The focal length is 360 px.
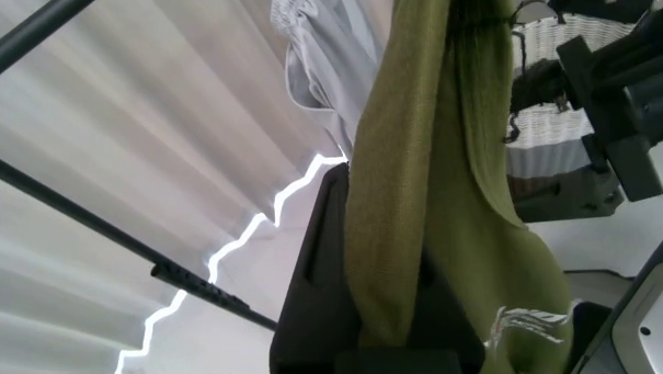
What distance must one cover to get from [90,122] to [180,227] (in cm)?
52.9

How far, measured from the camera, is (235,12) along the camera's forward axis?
112.8 centimetres

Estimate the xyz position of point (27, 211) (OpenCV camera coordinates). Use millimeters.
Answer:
(-913, 73, 1043)

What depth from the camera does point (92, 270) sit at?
4.156 feet

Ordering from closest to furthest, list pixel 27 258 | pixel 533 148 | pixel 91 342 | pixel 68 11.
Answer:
pixel 68 11 < pixel 533 148 < pixel 27 258 < pixel 91 342

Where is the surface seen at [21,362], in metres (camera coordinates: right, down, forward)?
(-1.082, 0.613, 1.213)

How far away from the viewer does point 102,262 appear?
1273 millimetres

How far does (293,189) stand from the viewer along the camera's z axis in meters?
1.646

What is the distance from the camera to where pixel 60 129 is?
1.008 metres

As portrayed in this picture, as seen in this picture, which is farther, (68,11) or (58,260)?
(58,260)

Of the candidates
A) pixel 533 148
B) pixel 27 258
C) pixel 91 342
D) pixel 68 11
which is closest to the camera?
pixel 68 11

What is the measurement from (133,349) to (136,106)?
40.75 inches

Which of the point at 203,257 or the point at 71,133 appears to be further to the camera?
the point at 203,257

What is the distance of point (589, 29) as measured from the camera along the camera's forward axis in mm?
933

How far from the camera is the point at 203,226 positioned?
1.475 meters

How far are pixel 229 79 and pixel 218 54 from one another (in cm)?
9.2

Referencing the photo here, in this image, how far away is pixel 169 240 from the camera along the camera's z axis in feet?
4.617

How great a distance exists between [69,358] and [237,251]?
728 millimetres

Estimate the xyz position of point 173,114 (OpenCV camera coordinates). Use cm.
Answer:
(-52.6, -24.1, 117.4)

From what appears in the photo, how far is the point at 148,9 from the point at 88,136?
420 mm

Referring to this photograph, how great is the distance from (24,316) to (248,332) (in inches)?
29.36

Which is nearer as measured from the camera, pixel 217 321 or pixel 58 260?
pixel 58 260

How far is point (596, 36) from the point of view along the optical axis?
0.934 m
